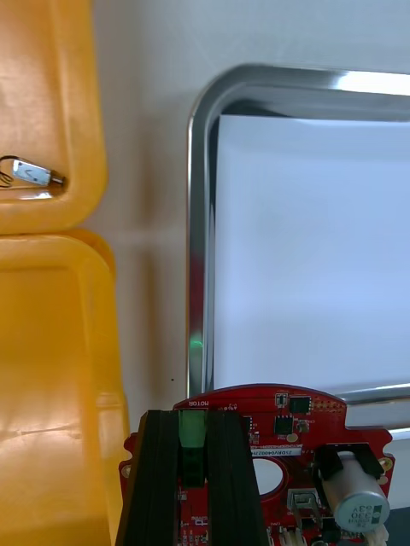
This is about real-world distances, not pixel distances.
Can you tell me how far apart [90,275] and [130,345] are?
100mm

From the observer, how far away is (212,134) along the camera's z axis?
0.675 ft

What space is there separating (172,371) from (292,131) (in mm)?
189

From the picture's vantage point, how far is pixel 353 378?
0.897 feet

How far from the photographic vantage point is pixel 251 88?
0.611ft

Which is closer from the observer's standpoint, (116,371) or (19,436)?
(116,371)

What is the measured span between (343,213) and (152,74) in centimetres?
15.7

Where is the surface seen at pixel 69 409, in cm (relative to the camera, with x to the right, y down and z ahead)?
(-9.3, 10.6, 24.4)

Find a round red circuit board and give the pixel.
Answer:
[295, 417]

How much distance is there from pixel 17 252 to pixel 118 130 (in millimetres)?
102

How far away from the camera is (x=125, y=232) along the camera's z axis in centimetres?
22.3

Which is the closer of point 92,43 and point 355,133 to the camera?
point 92,43

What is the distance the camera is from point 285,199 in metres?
0.228

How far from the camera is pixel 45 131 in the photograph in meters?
0.199

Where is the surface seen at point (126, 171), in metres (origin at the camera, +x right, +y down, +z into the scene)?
(-0.045, -0.059, 0.214)

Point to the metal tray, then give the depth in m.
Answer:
[199, 256], 0.202 m

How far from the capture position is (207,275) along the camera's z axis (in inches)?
8.35

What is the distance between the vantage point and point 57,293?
0.730 ft

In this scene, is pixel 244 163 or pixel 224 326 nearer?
pixel 244 163
